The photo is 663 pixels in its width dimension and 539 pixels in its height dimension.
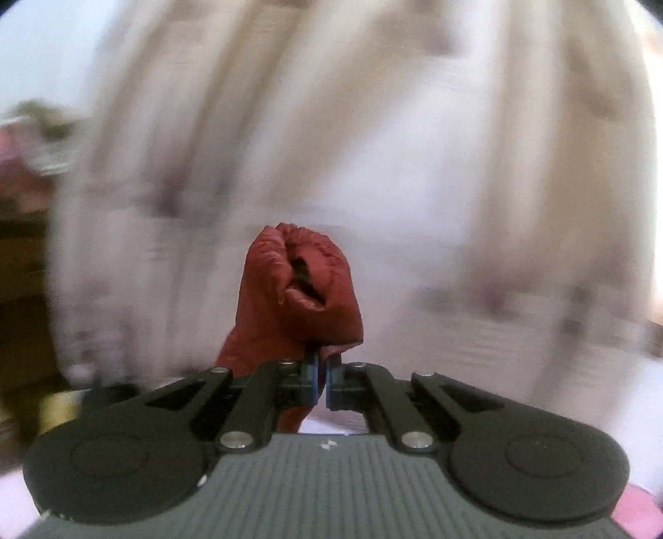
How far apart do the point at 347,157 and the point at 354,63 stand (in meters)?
0.189

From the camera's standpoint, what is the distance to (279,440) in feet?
0.199

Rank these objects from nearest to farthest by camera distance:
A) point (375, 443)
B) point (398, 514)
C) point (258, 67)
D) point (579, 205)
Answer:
point (398, 514), point (375, 443), point (579, 205), point (258, 67)

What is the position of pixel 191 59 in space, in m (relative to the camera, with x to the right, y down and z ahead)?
(-0.320, -0.479, 0.507)

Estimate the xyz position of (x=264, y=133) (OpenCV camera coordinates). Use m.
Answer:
(-0.127, -0.252, 0.497)

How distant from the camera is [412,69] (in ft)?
1.482

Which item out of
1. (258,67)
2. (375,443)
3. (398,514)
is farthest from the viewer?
(258,67)

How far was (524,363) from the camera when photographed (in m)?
0.454

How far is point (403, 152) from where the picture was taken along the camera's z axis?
1.565 feet

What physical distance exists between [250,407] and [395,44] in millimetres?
610

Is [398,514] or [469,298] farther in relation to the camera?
[469,298]

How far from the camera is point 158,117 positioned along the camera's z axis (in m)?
0.528

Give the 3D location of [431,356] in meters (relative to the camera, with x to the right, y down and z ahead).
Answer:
(0.163, 0.136, 0.497)

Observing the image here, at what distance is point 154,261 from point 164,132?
271 mm

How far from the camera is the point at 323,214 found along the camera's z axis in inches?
20.27

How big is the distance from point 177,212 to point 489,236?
0.549m

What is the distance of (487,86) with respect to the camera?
16.41 inches

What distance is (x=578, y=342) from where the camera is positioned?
0.406 metres

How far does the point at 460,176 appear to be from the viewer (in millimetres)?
450

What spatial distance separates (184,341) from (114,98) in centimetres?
65.0

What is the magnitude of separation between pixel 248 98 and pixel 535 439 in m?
0.605

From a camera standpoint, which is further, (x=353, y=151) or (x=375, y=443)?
(x=353, y=151)
